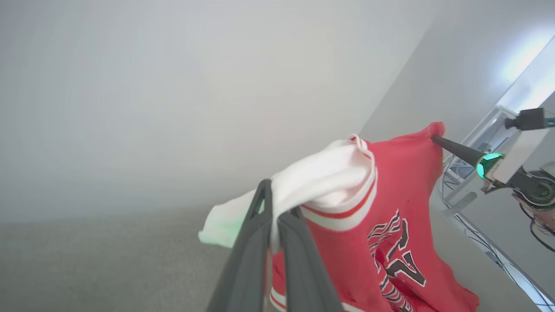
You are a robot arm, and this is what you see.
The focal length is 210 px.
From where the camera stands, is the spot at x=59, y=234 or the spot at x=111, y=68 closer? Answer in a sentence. The spot at x=59, y=234 is the nearer one.
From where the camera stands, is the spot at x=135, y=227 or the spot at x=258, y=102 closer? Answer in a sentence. The spot at x=135, y=227 is the nearer one.
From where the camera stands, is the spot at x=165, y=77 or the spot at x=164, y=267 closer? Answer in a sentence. The spot at x=164, y=267 is the nearer one.
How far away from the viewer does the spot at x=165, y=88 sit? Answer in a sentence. It's 306 millimetres away.
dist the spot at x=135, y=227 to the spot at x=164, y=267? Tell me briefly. 68 millimetres or so.
